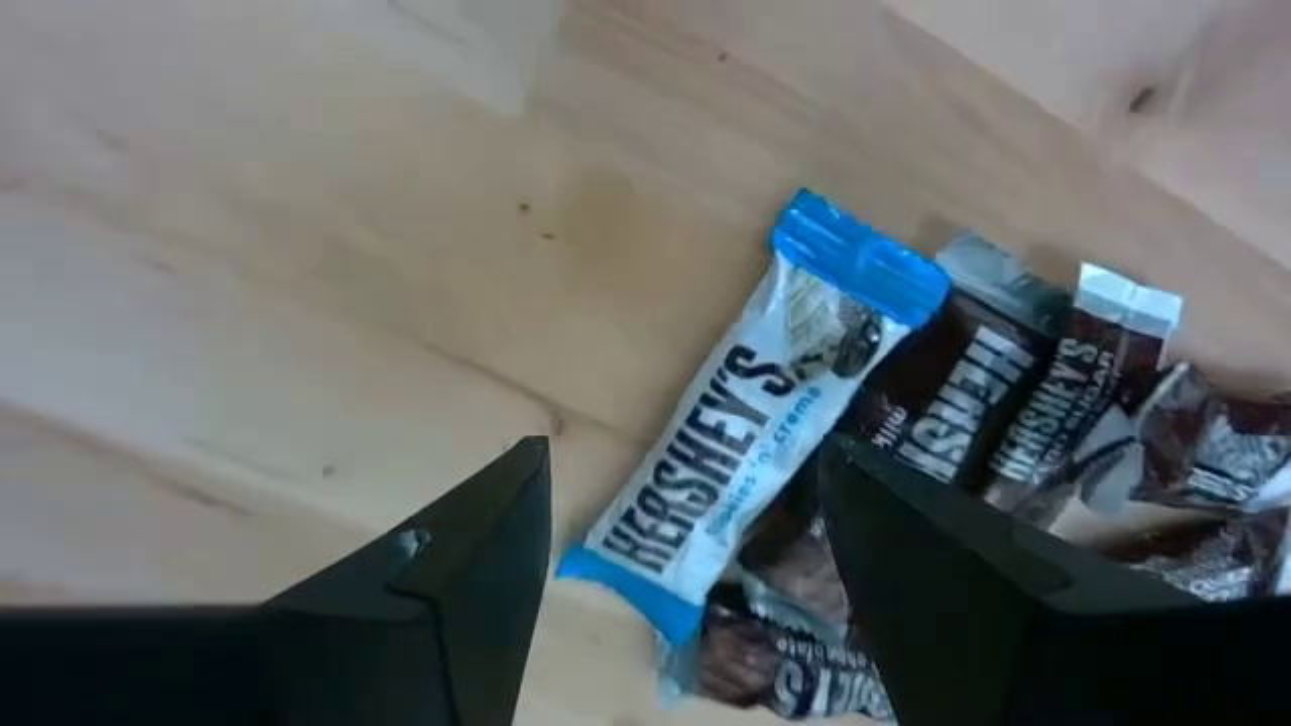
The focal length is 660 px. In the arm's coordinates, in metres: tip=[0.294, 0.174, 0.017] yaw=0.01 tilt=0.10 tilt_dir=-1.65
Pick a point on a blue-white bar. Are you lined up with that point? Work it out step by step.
Blue-white bar: pixel (751, 448)
Where the gripper would land: (700, 426)
Error right in the image ≈ 0.010 m
Error up in the image ≈ -0.005 m
Image right, in the arm's axes = (cos(yaw), sin(yaw)) = (cos(0.01), sin(0.01)) = (1.000, 0.010)
Image up, in the arm's axes = (-sin(yaw), cos(yaw)) = (-0.010, 1.000)
Move = error right × image right + error up × image up = 0.010 × (1.000, 0.010) + (-0.005) × (-0.010, 1.000) = (0.010, -0.005) m
Goal = tip + move = (0.294, 0.174) + (0.010, -0.005) = (0.304, 0.169) m
Distance to move = √(0.010² + (-0.005)²) = 0.011 m
Lined up (within 0.02 m)? 0.011 < 0.02, so yes
